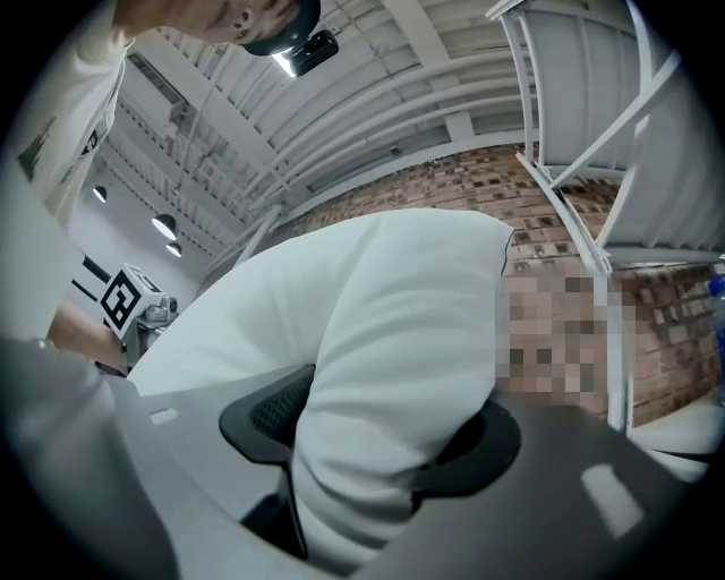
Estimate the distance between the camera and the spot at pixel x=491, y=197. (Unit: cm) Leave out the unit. 56
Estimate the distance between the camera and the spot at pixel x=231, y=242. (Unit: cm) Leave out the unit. 315
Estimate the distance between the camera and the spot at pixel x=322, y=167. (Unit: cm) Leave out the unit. 138
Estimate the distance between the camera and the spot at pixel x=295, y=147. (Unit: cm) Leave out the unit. 122
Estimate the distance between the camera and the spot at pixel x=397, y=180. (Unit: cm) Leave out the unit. 100
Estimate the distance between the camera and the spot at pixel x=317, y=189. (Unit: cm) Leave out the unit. 213
